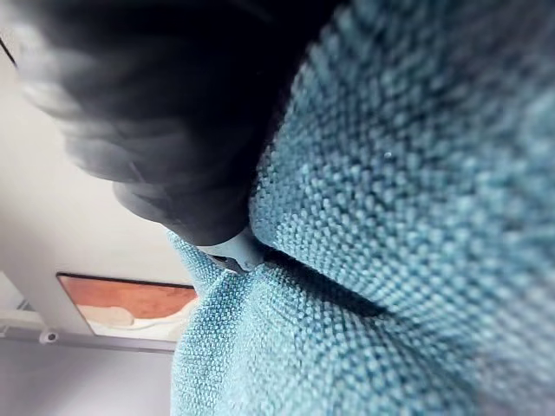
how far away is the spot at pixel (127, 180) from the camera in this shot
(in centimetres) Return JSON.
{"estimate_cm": 6.0}
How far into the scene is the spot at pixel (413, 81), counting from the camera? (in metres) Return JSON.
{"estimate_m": 0.045}
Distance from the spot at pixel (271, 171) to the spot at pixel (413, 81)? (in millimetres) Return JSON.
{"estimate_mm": 34}
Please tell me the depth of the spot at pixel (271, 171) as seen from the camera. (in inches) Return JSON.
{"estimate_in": 2.6}
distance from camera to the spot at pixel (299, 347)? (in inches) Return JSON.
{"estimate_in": 2.7}
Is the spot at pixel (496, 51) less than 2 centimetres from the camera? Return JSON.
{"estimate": false}
